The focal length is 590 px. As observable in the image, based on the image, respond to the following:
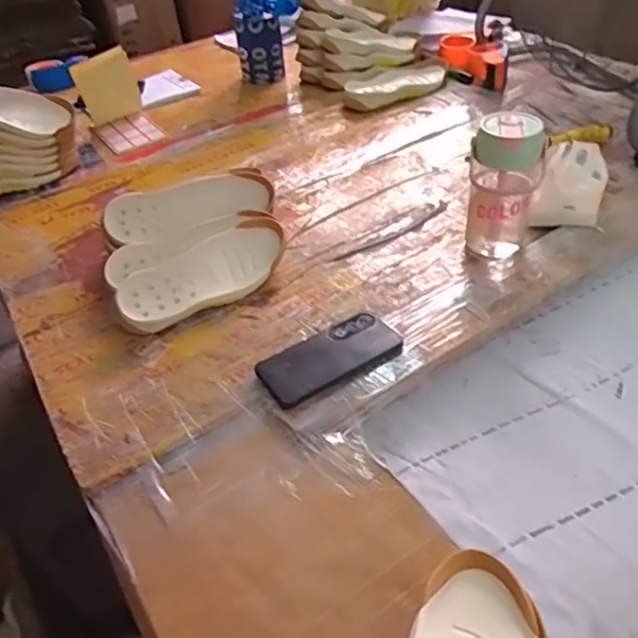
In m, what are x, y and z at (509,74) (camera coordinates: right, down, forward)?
(0.417, -0.536, 1.313)

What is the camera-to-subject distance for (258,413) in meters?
0.66

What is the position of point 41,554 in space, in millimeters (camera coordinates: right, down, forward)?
(-694, 587, 1458)

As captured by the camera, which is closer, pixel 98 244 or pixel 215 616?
pixel 215 616

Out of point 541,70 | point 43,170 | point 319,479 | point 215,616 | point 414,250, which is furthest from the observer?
point 541,70

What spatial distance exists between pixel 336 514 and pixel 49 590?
119.8 cm

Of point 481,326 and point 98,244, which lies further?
point 98,244

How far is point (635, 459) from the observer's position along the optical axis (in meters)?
0.64

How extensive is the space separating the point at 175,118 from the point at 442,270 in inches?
31.16

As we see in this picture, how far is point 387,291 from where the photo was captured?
81.0 cm

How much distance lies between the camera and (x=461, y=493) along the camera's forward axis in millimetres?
628

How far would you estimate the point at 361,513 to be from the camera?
1.870ft

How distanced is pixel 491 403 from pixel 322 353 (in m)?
0.21

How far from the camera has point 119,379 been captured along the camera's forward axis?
0.72 metres

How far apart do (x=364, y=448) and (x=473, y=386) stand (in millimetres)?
187

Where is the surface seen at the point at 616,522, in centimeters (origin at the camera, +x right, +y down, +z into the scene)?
(28.7, 19.6, 59.0)

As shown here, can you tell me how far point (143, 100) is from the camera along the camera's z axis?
1362mm

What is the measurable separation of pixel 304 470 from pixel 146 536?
0.549 ft

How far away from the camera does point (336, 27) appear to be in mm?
1389

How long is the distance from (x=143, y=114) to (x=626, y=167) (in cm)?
98.8

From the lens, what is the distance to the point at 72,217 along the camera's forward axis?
3.389 feet

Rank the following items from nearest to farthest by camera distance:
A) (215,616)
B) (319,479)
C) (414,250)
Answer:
1. (215,616)
2. (319,479)
3. (414,250)
